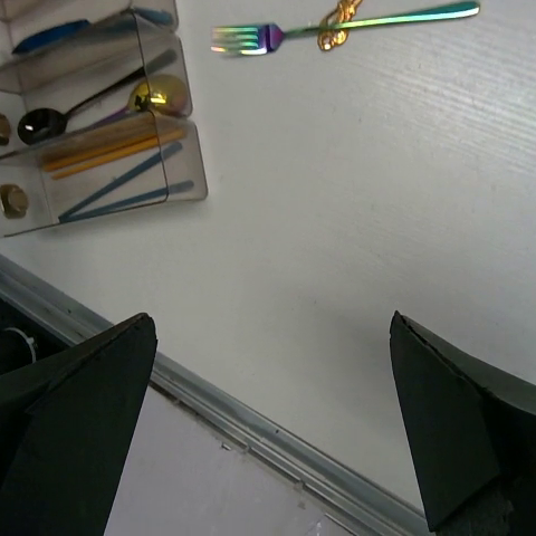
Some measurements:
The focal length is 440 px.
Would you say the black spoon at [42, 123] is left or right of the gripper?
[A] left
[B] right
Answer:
A
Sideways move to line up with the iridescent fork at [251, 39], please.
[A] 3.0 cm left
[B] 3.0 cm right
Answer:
A
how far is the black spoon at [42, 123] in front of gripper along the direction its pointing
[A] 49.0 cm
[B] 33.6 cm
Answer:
B
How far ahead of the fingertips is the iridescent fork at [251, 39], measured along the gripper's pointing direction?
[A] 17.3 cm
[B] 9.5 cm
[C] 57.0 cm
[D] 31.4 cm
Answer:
D
